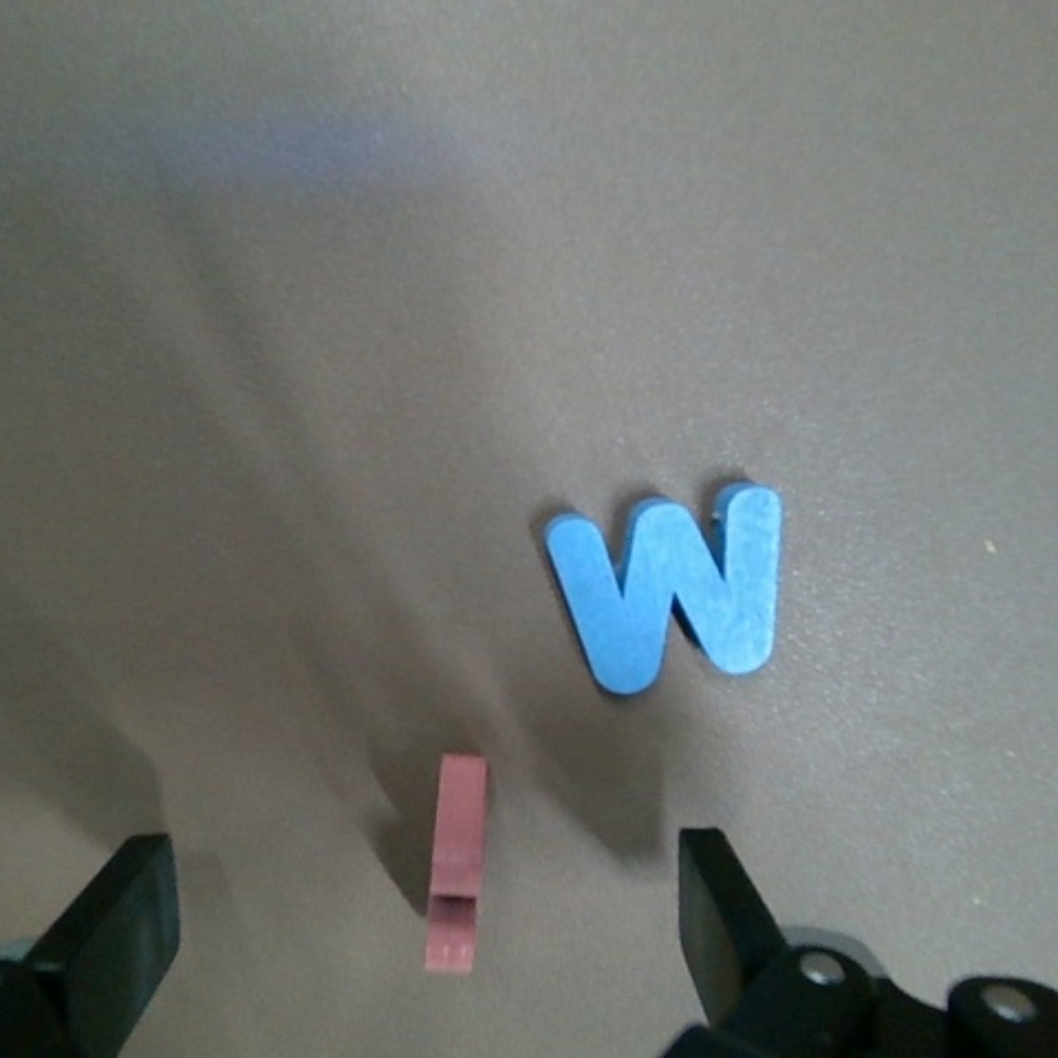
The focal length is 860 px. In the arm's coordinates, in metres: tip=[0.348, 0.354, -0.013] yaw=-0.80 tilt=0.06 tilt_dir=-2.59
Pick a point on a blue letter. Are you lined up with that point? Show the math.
Blue letter: at (717, 585)
Going straight down, the gripper lands at: (429, 842)
Gap right in the picture ≈ 0.051 m
Gap up in the picture ≈ 0.052 m
Picture right, in the arm's axes = (cos(yaw), sin(yaw)) = (cos(-0.80), sin(-0.80)) = (0.697, -0.717)
Picture up, in the arm's axes = (-sin(yaw), cos(yaw)) = (0.717, 0.697)
Move = gap right * picture right + gap up * picture up = 0.051 * (0.697, -0.717) + 0.052 * (0.717, 0.697) = (0.073, 0.000) m
Goal = tip + move = (0.348, 0.354) + (0.073, 0.000) = (0.421, 0.354) m
Length of the move = sqrt(0.073^2 + 0.000^2) = 0.073 m
Lined up (within 0.02 m)? 0.073 >= 0.02, so no
